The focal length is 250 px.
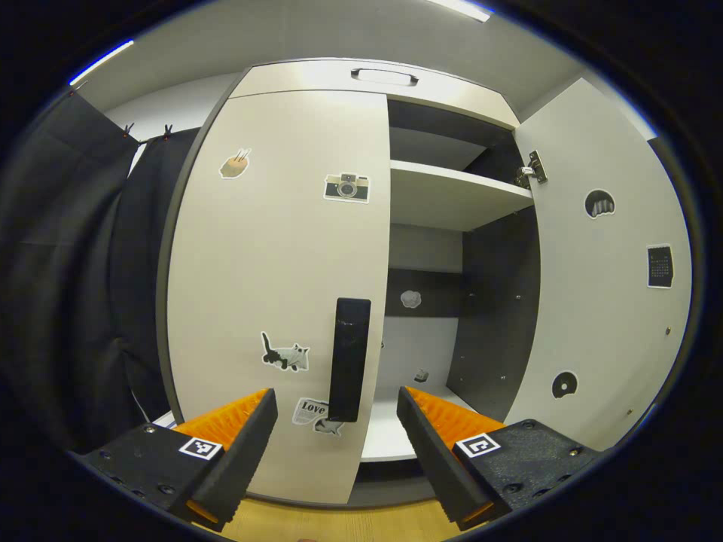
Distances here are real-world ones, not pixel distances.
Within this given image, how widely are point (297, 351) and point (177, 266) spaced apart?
18.2cm

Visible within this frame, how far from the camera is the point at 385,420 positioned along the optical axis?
1.296ft

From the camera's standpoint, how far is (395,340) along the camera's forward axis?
568 mm

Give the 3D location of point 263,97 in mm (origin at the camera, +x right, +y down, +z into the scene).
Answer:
(-140, -307, 256)

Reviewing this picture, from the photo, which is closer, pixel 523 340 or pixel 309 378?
pixel 309 378

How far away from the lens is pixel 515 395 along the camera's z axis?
294 mm

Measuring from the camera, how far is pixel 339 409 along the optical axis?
0.202 m

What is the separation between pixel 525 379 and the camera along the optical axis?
0.926 ft

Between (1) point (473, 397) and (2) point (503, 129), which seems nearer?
(2) point (503, 129)

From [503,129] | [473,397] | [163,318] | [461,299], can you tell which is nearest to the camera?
[163,318]

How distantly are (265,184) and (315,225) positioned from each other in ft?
0.276

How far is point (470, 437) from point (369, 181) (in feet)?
0.896

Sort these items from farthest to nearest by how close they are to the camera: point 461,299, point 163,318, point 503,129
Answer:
1. point 461,299
2. point 503,129
3. point 163,318

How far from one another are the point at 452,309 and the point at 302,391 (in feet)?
1.529

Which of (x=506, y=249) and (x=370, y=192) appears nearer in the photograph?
(x=370, y=192)

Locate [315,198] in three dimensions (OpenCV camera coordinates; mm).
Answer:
(-49, -91, 250)

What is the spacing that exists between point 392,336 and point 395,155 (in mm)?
492

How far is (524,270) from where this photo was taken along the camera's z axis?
1.126 feet

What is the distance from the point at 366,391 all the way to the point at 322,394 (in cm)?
4.9

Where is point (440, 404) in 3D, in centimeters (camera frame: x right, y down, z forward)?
(4.8, 8.6, 11.4)

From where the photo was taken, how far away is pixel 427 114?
318mm

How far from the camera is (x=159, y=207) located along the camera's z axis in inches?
25.15

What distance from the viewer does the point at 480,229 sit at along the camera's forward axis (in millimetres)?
501
